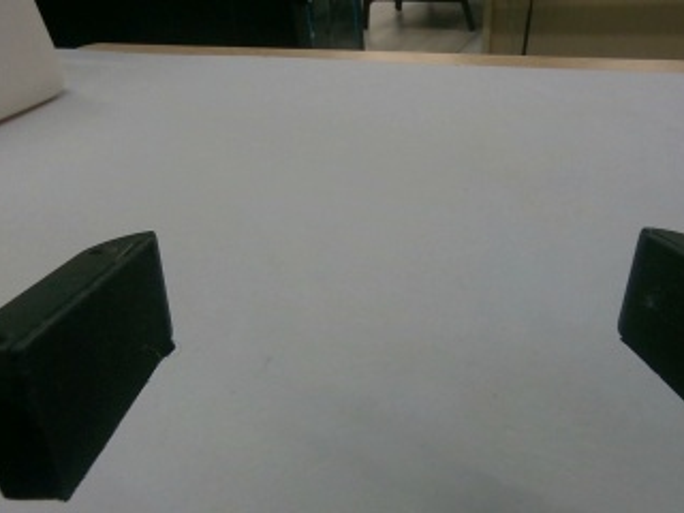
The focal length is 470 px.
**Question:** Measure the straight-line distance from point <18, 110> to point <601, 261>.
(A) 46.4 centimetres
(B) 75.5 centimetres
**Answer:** (A)

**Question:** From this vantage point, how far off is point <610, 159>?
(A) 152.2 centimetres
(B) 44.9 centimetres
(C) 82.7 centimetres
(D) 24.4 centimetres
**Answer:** (D)

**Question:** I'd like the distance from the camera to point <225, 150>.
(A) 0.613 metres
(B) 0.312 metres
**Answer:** (B)

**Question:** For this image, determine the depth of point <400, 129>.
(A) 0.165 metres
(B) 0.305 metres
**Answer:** (B)

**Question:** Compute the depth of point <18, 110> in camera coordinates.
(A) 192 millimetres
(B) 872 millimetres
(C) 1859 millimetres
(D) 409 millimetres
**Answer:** (D)

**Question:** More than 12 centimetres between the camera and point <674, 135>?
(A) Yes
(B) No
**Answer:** (A)

